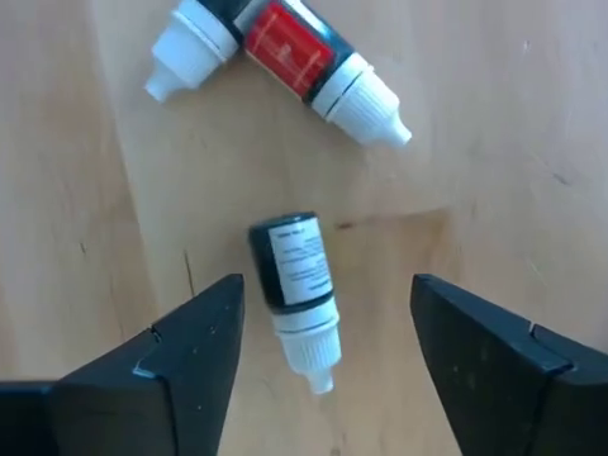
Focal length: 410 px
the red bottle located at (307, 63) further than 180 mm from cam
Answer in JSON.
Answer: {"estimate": false}
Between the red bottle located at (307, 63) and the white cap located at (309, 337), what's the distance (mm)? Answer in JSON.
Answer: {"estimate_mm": 67}
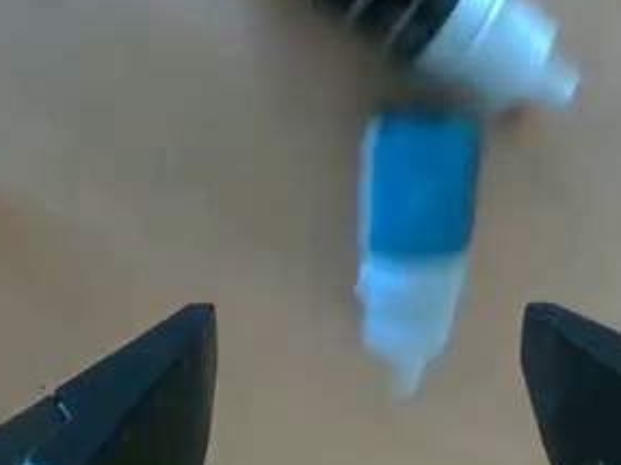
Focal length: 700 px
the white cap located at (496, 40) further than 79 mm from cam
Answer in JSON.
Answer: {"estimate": true}
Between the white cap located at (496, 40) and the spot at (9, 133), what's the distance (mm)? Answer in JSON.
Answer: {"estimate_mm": 84}
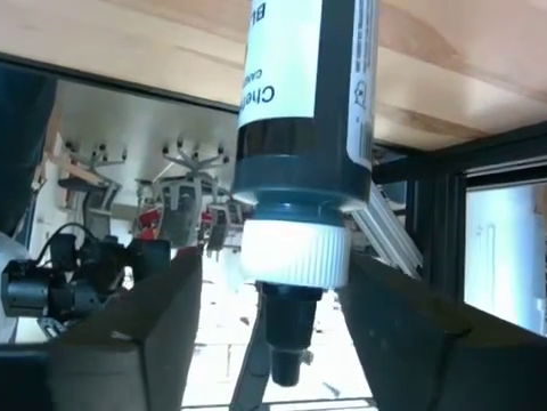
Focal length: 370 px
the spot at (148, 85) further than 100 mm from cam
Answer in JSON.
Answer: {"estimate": true}
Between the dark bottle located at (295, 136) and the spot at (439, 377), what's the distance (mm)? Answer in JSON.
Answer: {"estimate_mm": 50}
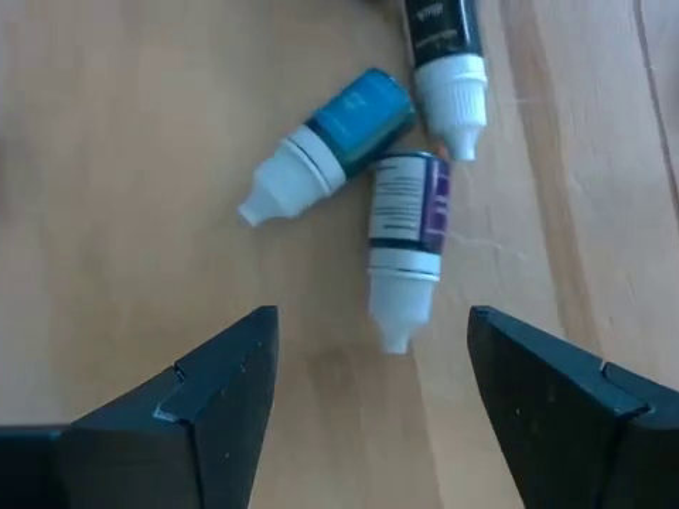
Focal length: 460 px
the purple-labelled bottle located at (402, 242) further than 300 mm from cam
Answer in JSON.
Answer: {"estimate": false}
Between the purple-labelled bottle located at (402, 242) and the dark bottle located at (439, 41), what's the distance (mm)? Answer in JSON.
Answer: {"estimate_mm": 51}
